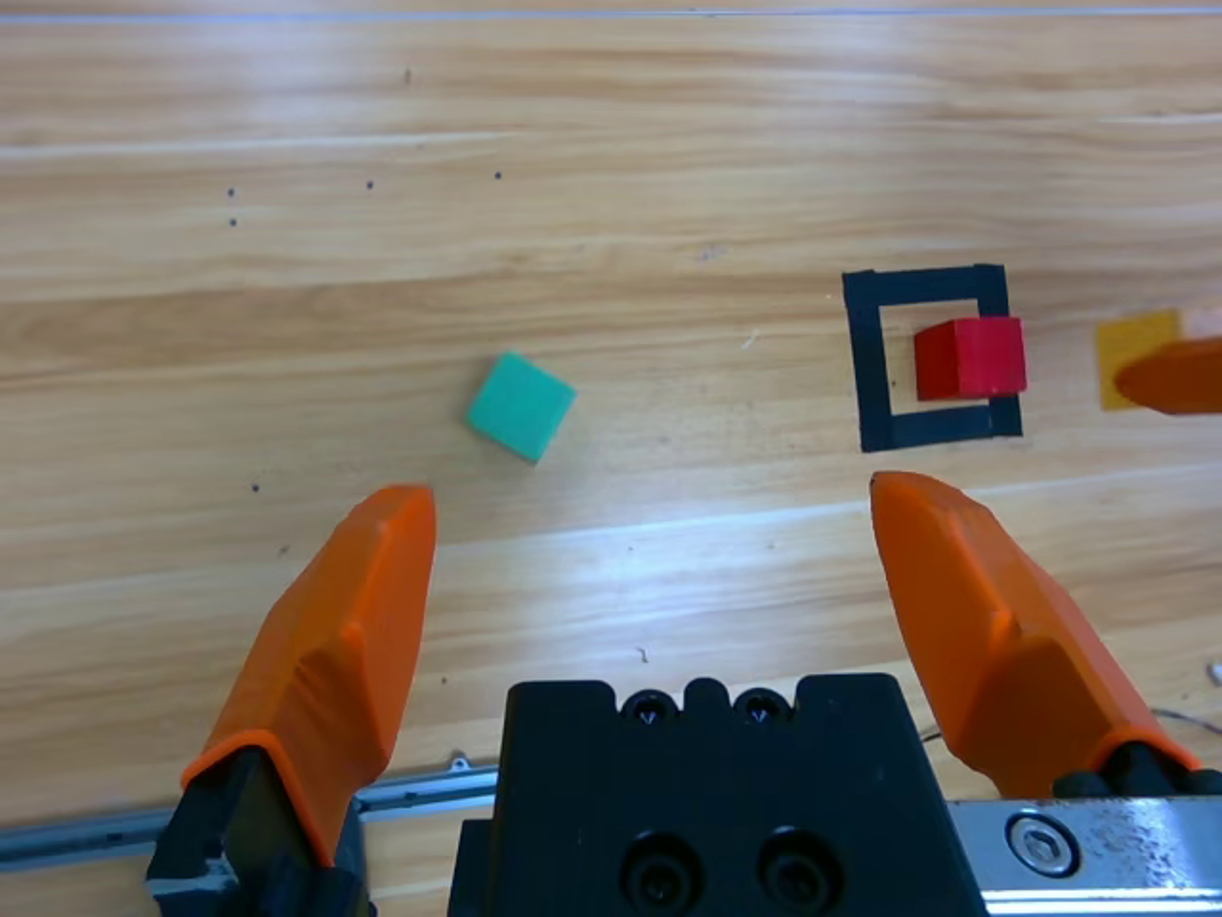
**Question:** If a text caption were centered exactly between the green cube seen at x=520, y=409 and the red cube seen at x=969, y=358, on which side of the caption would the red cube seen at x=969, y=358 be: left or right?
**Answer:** right

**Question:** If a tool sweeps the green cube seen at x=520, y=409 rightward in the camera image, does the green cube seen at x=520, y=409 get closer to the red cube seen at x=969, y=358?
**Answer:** yes

